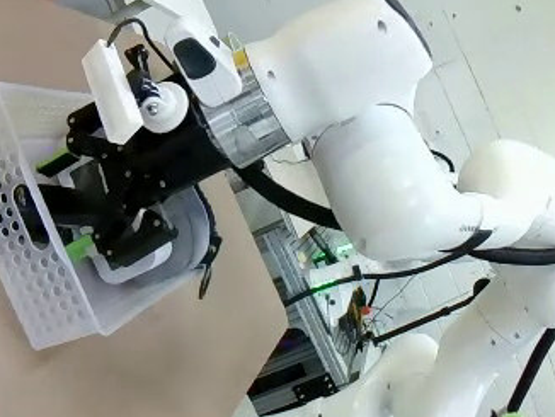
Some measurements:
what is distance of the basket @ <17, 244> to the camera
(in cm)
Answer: Approximately 45.6 cm.
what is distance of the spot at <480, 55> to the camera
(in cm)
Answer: Approximately 329.7 cm.
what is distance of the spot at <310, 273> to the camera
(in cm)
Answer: Approximately 225.0 cm.
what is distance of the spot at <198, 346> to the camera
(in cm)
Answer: Approximately 76.0 cm.
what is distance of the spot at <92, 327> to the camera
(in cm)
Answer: Approximately 44.9 cm.
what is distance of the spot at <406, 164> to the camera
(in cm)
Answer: Approximately 46.3 cm.
